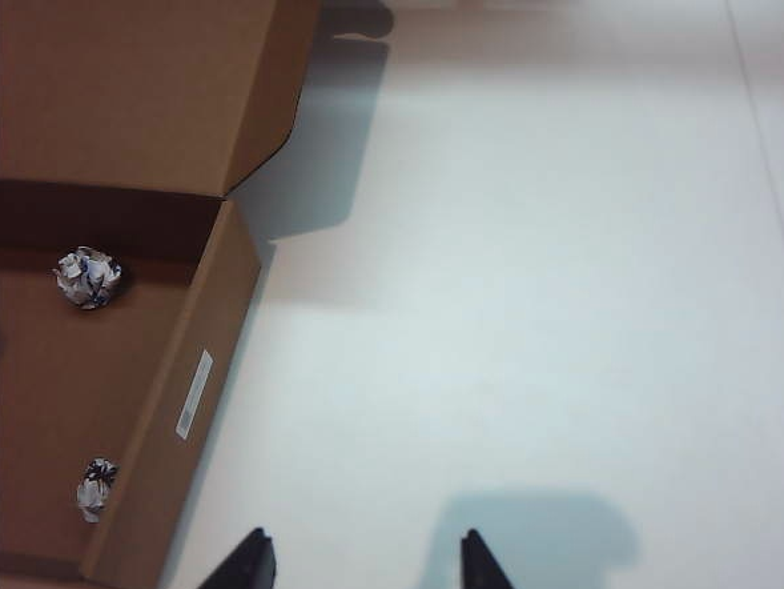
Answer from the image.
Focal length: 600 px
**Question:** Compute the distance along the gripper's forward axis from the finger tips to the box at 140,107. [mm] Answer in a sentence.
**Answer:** Measured along the approach axis, the fingertips are short of the box at 140,107 by 289mm.

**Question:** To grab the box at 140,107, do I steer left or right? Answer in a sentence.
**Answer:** Aligning the TCP with the box at 140,107 requires a shift to the left.

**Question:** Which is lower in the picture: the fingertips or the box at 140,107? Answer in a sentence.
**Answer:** The fingertips are lower in the picture.

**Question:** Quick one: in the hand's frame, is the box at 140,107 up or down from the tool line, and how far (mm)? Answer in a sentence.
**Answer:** Viewed through the wrist-mounted camera, the box at 140,107 is displaced vertically from the gripper's boresight by 4mm up.

